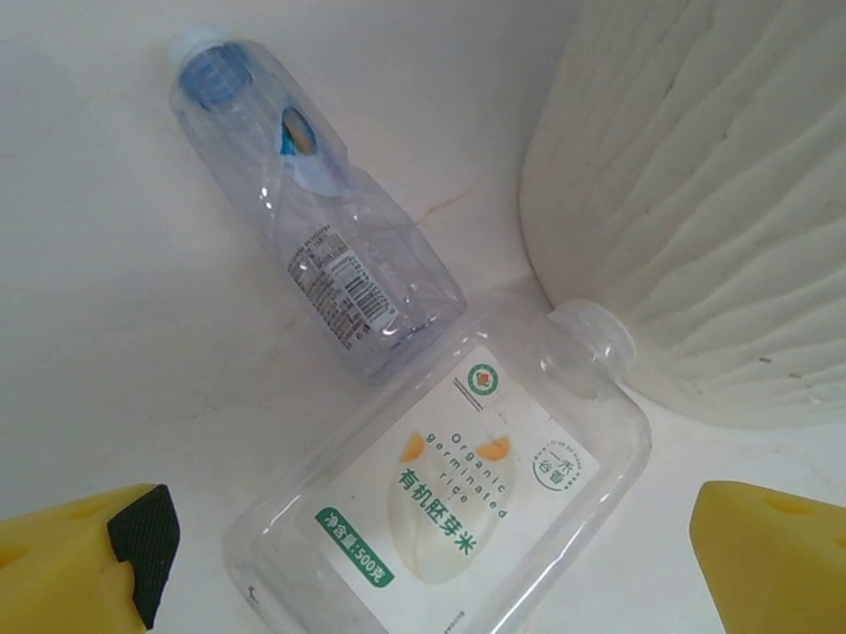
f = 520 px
(1) Which border of the image, right or left, is farther from the blue cap near <216, 77>?
Solution: right
(2) If the photo were mistakenly rotated 180 degrees and then flipped left-to-right, which side of centre would the blue cap near <216, 77> be on, left or right?
Solution: left
